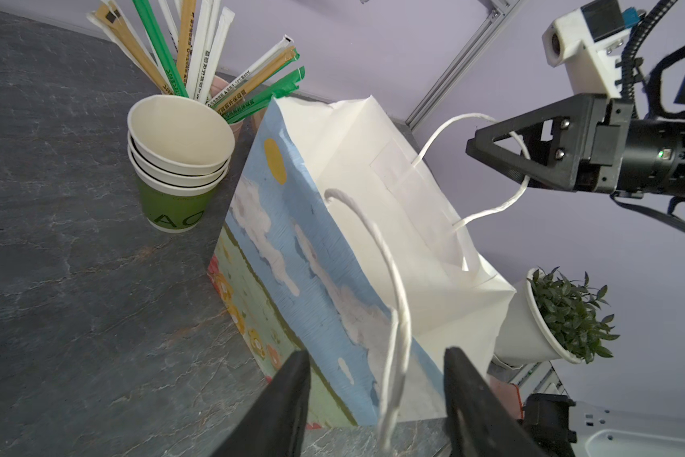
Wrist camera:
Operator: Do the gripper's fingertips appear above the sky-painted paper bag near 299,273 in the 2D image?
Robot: no
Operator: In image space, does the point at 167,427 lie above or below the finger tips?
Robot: below
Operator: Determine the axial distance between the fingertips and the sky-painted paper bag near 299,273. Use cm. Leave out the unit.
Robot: 10.6
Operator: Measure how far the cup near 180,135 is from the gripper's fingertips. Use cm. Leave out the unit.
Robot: 33.0
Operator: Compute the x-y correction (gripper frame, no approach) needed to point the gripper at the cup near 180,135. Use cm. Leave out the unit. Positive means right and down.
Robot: [-21.3, -2.2]
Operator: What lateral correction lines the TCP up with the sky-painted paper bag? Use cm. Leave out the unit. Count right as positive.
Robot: -5.4
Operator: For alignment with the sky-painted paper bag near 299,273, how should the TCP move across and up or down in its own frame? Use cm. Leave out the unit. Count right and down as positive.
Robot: [-5.4, 4.5]
